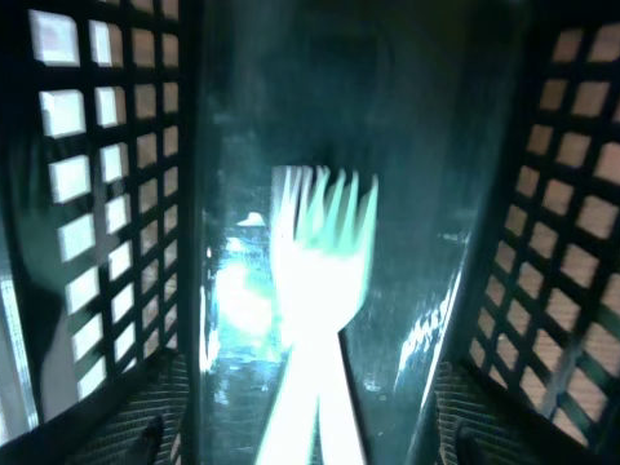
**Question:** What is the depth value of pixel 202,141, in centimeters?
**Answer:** 14.3 centimeters from the camera.

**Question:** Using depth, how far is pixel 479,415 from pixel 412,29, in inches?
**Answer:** That's roughly 4.3 inches.

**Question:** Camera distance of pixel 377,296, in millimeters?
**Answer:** 160 millimeters.

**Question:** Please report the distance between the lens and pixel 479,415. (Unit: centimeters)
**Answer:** Depth: 7.9 centimeters.

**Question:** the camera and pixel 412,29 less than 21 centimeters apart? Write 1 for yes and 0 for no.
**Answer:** 1

